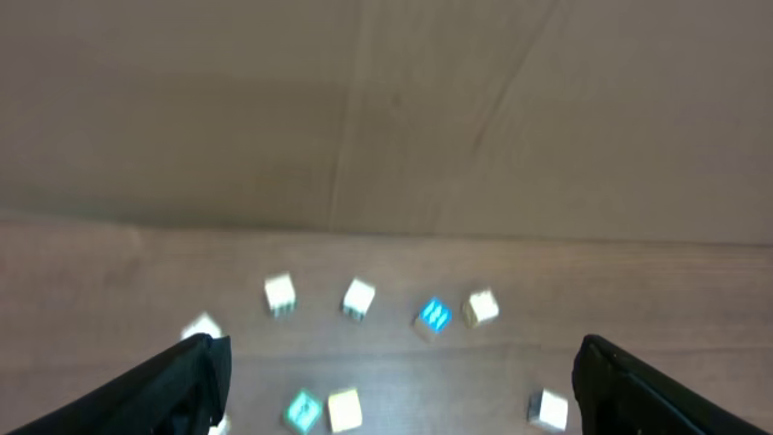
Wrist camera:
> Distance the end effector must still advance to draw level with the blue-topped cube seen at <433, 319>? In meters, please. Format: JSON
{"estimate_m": 0.296}
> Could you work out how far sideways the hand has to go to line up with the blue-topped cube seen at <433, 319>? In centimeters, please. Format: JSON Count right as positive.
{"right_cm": 5.4}
